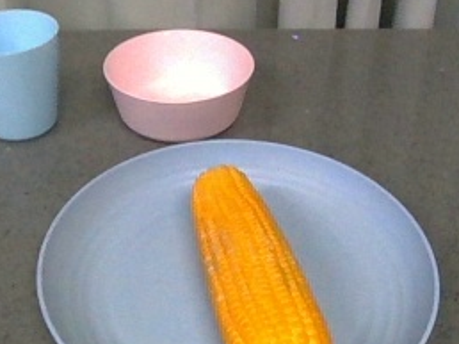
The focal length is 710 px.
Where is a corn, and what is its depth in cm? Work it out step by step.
Position in the image: (273, 327)
Edge pixels: (213, 299), (300, 269)
Size in pixels = √((300 − 213)² + (299 − 269)²) = 92 px
Real size ≈ 4.7 cm
Distance = focal length × real size ÷ size in pixels = 710 × 4.7 ÷ 92 = 36.3 cm
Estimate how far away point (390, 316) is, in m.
0.38
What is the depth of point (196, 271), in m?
0.42
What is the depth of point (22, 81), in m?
0.51
